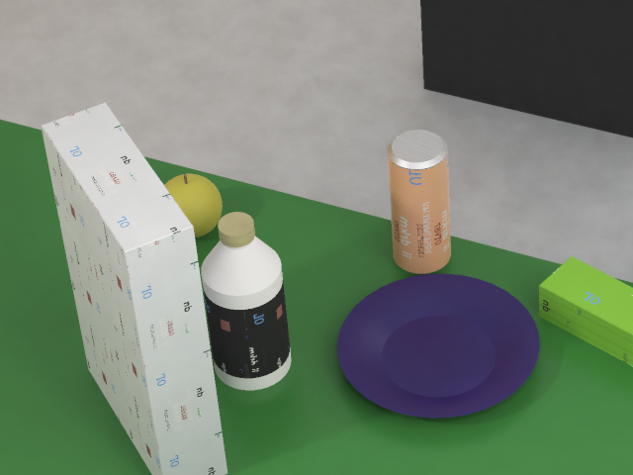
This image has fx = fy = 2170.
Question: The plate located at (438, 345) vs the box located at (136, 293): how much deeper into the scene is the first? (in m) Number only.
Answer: 0.26

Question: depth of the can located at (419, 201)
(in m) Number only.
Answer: 1.91

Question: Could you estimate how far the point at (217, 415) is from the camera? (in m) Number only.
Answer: 1.77

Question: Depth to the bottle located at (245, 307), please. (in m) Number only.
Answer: 1.82

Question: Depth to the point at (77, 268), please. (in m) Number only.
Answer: 1.80

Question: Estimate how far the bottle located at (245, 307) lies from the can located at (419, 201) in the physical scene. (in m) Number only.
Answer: 0.20

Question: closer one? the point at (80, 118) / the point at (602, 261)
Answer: point at (80, 118)

